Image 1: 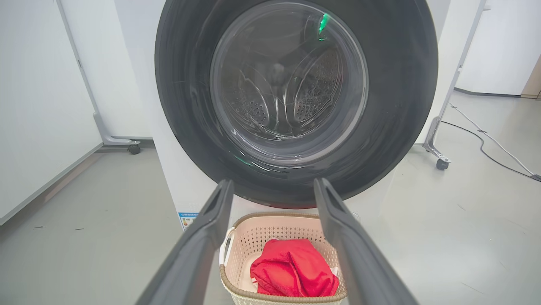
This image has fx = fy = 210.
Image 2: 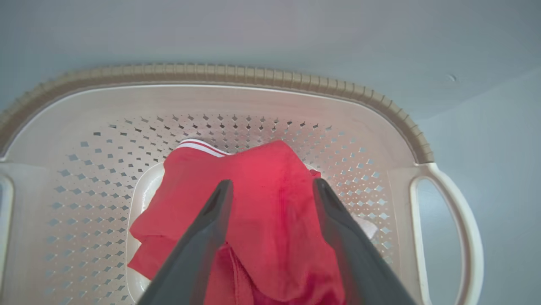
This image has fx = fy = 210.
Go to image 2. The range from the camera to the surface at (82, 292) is 15.2 centimeters.
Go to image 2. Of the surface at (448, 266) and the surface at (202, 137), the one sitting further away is the surface at (448, 266).
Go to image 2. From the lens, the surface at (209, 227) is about 7.6 centimeters away.
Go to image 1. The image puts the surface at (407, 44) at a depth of 29.4 centimeters.
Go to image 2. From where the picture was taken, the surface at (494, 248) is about 25.6 centimeters away.
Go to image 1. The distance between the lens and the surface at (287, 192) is 43.1 centimeters.
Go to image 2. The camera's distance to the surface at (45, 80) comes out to 9.9 centimeters.
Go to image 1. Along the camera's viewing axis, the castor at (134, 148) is 103.0 centimeters out.
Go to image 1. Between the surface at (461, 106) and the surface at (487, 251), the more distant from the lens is the surface at (461, 106).
